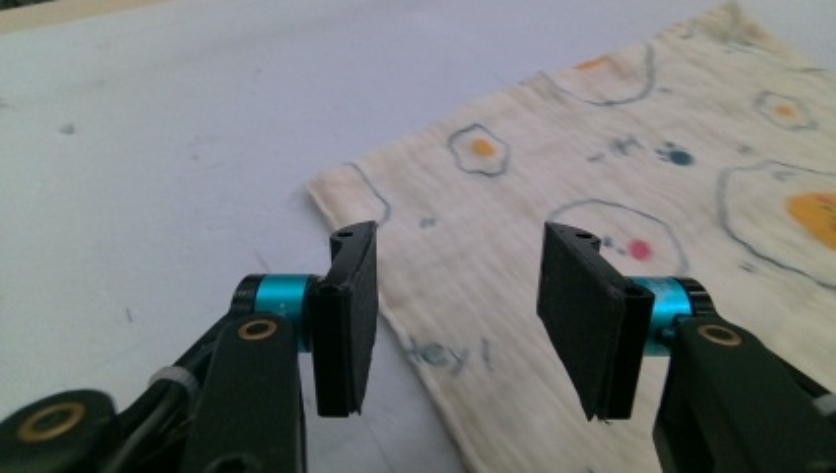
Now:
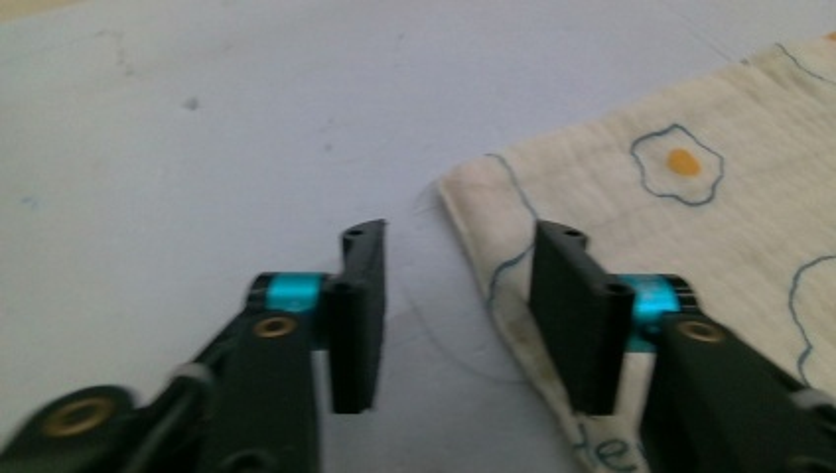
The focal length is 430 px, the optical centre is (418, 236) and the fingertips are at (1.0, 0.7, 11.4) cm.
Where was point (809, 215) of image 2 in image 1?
[559, 180]
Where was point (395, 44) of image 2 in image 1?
[253, 77]
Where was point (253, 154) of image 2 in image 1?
[130, 167]
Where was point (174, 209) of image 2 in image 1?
[55, 214]
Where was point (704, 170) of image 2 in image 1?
[497, 152]
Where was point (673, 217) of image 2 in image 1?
[480, 185]
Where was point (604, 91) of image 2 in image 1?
[429, 106]
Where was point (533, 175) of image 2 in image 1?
[380, 174]
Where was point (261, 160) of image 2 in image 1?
[138, 171]
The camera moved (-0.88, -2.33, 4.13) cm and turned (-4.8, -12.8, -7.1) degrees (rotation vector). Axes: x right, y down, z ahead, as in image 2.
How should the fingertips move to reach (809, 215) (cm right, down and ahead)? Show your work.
In image 1: (559, 180)
Lens distortion: small
Corrected for the turn = (559, 180) rotated by (4.8, 12.8, 7.1) degrees = (688, 161)
Disparity in x = 688 - 809 = -121 px
Pixels from centre = 688 - 418 = 270 px
Depth = (focal length * move right - pixels from centre * move ahead) / disparity = (430 * (-0.88) - 270 * 4.13) / (-121) = (-378.4 - 1115.1) / (-121) = -1493.5 / (-121) = 12.3 cm
Right of the camera = (x - centre x) * depth / focal length = (809 - 418) * 12.3 / 430 = 11.2 cm
Down from the camera = (y - centre y) * depth / focal length = (215 - 236) * 12.3 / 430 = -0.6 cm
Offset = (right, down, depth) - fingertips = (11.2, -0.6, 12.3) - (1.0, 0.7, 11.4) = (10.2, -1.3, 0.9) cm
If I closed now, would that point be between the fingertips? no
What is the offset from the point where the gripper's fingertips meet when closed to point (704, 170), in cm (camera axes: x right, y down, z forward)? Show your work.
In image 1: (497, 152)
Lens distortion: small
Corrected for the turn = (497, 152) rotated by (4.8, 12.8, 7.1) degrees = (618, 124)
Disparity in x = 618 - 704 = -86 px
Pixels from centre = 618 - 418 = 200 px
Depth = (focal length * move right - pixels from centre * move ahead) / disparity = (430 * (-0.88) - 200 * 4.13) / (-86) = (-378.4 - 826) / (-86) = -1204.4 / (-86) = 14.0 cm
Right of the camera = (x - centre x) * depth / focal length = (704 - 418) * 14.0 / 430 = 9.3 cm
Down from the camera = (y - centre y) * depth / focal length = (170 - 236) * 14.0 / 430 = -2.1 cm
Offset = (right, down, depth) - fingertips = (9.3, -2.1, 14.0) - (1.0, 0.7, 11.4) = (8.3, -2.8, 2.6) cm
If I closed now, would that point be between the fingertips? no
